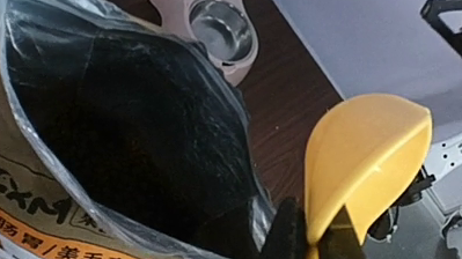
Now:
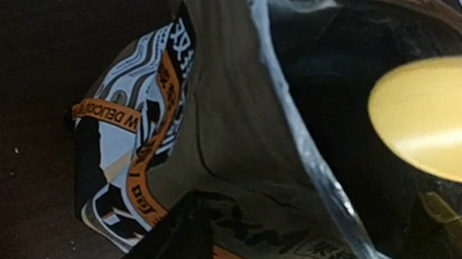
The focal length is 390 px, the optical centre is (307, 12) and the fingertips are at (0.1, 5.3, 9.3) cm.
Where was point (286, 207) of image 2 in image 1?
[40, 176]
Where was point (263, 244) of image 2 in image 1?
[40, 213]
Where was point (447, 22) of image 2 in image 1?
[176, 41]
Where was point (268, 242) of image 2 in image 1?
[42, 210]
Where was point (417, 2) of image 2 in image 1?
[141, 27]
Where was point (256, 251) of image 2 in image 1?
[39, 220]
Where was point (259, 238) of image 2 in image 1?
[34, 207]
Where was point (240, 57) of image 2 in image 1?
out of view
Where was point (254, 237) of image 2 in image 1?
[30, 206]
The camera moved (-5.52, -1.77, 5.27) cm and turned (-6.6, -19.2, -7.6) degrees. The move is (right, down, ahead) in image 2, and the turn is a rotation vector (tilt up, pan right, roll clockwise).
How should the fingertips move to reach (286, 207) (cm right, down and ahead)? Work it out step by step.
In image 1: (40, 176)
Lens distortion: too large to triangulate
Depth ~ 8.7 cm
Right of the camera ~ -0.5 cm
Down from the camera ~ 4.7 cm
From the fingertips = (right, down, depth) - fingertips = (-0.5, 4.7, 8.7) - (0.1, 5.3, 9.3) = (-0.6, -0.6, -0.6) cm
Between the fingers? yes
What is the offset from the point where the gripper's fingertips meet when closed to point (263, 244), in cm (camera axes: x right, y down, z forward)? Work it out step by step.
In image 1: (40, 213)
Lens distortion: too large to triangulate
Depth ~ 9.9 cm
Right of the camera ~ -1.3 cm
Down from the camera ~ 6.7 cm
From the fingertips = (right, down, depth) - fingertips = (-1.3, 6.7, 9.9) - (0.1, 5.3, 9.3) = (-1.4, 1.4, 0.6) cm
Between the fingers? maybe
